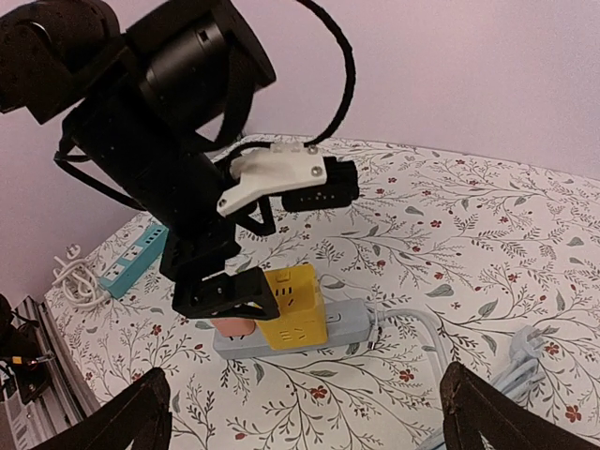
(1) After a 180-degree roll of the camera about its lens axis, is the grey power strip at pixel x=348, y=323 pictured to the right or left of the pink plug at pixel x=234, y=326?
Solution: left
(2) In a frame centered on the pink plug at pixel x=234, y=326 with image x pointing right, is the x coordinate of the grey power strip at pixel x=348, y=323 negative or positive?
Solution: positive
